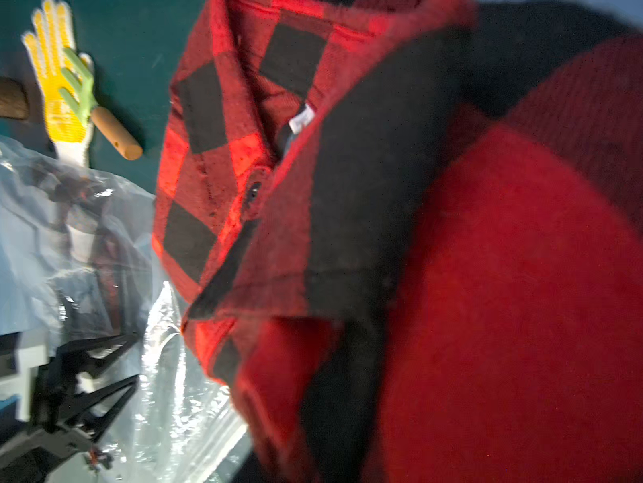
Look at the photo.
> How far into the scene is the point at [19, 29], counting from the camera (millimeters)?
428 millimeters
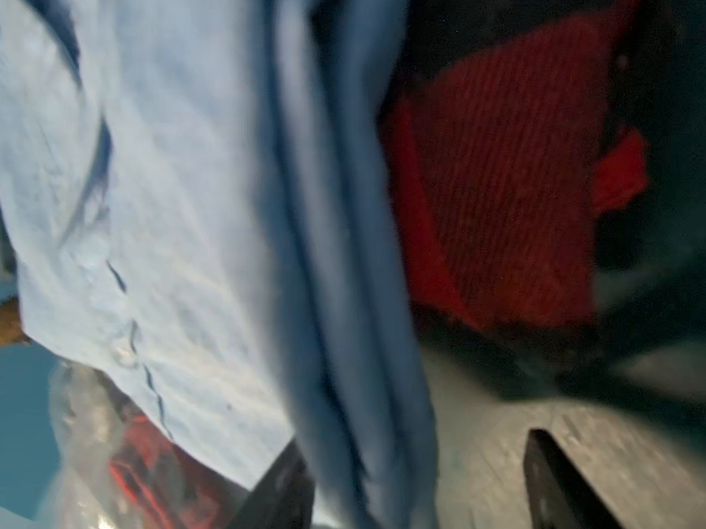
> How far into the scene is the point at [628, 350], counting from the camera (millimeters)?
79 millimeters
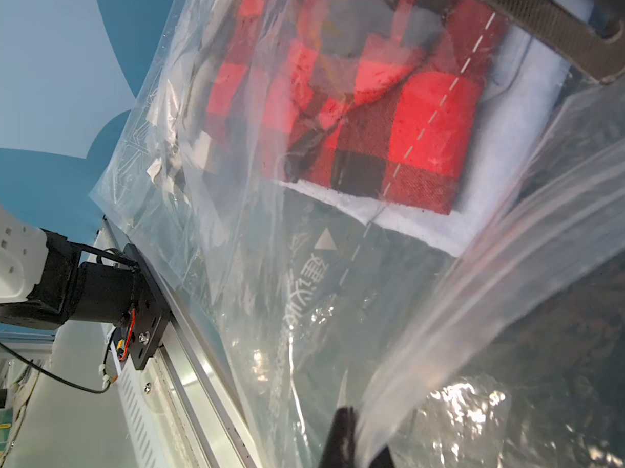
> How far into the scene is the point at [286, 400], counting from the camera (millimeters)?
229 millimeters
